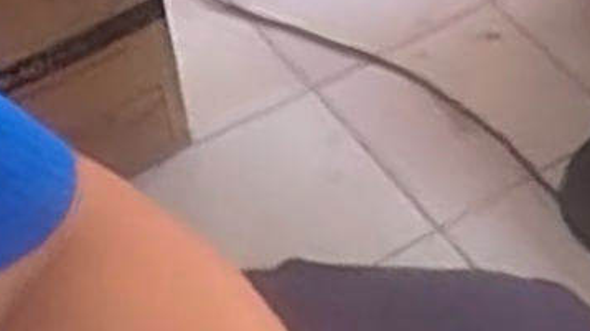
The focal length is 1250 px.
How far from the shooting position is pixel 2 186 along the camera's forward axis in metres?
0.289

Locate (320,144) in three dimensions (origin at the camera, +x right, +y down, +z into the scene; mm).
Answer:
(22, -18, 1075)

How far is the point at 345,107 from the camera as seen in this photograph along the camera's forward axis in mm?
1080

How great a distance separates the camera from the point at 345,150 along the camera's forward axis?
41.97 inches

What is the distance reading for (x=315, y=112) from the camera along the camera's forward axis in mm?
1079

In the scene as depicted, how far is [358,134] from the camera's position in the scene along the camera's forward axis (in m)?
1.068

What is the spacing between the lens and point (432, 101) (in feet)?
3.531

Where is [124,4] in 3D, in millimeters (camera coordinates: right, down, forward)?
(-123, -117, 912)

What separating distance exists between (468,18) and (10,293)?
2.860ft

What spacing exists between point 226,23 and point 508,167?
0.298 metres

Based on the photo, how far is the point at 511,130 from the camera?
1.047 metres

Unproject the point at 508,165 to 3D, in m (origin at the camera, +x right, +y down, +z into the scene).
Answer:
(0.176, 0.000, 1.022)

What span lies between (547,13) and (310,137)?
24.6 centimetres

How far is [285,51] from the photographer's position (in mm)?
1105

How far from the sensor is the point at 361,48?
1106mm
